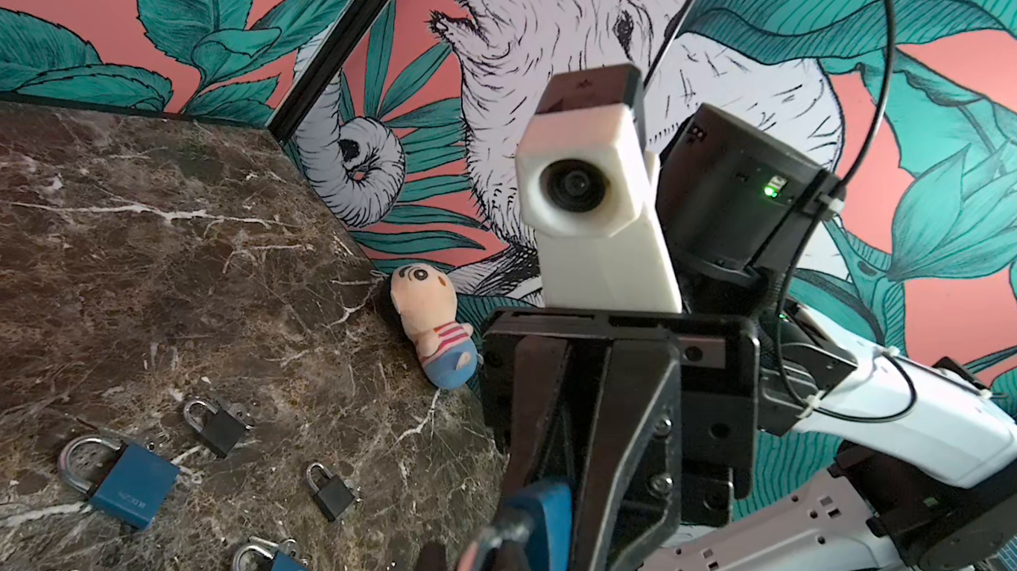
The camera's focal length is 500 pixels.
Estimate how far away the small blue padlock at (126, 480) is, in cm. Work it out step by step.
Physical span ≈ 7.3 cm
Edges: (63, 449), (164, 499)
Span in the image = √((164 - 63)² + (499 - 449)²) = 113 px
Distance from the camera = focal length · physical span / span in the image = 500 · 7.3 / 113 = 32.3 cm
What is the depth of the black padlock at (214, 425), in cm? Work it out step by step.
Physical span ≈ 5.7 cm
Edges: (185, 402), (238, 444)
Span in the image = √((238 - 185)² + (444 - 402)²) = 68 px
Distance from the camera = focal length · physical span / span in the image = 500 · 5.7 / 68 = 41.9 cm
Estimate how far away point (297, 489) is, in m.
0.450
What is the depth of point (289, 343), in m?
0.552
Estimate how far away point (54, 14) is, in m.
0.498
